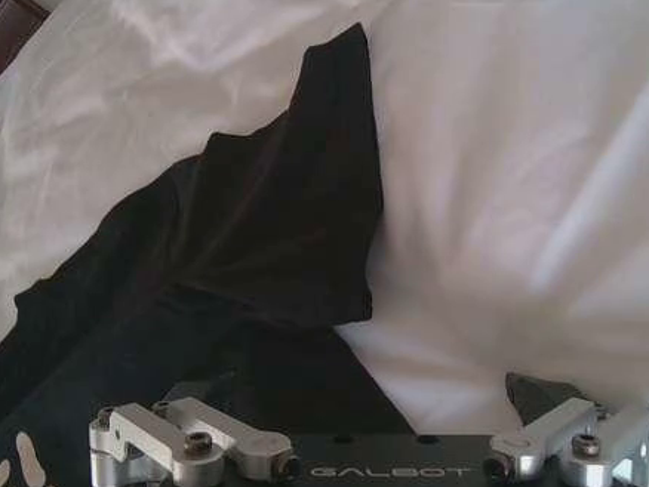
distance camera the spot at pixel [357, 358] From where the picture was taken, the spot at pixel [357, 358] is about 230 mm away.
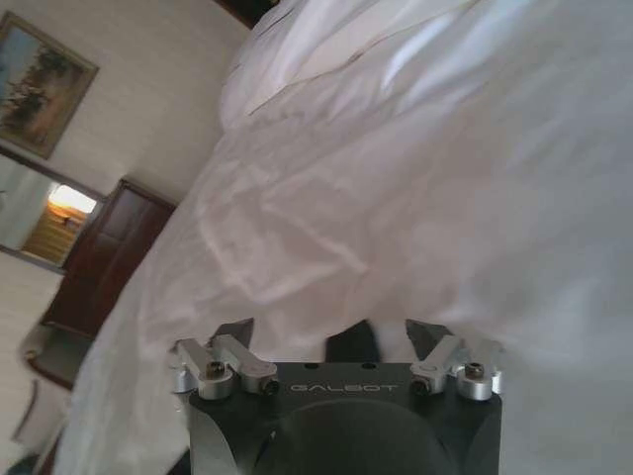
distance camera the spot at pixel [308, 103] From where the picture was taken, the spot at pixel [308, 103] is about 671 mm away.
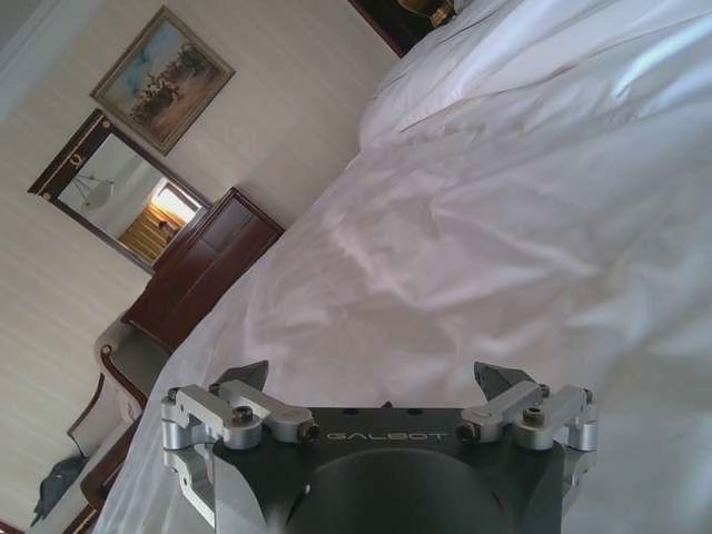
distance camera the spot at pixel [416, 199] From where the picture was taken, the spot at pixel [416, 199] is about 607 mm away.
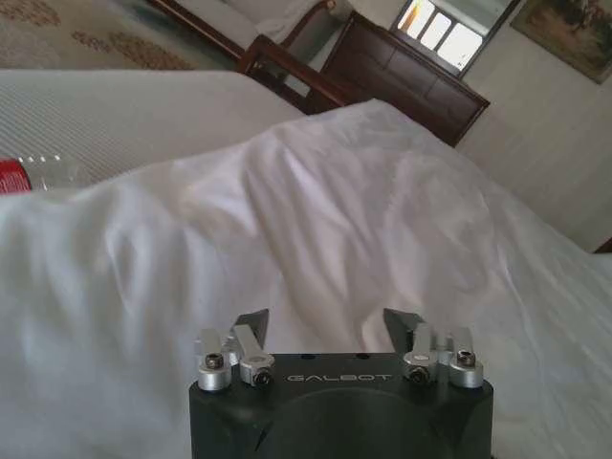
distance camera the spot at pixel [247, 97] From where the picture was taken, the spot at pixel [247, 97] is about 1196 mm away.
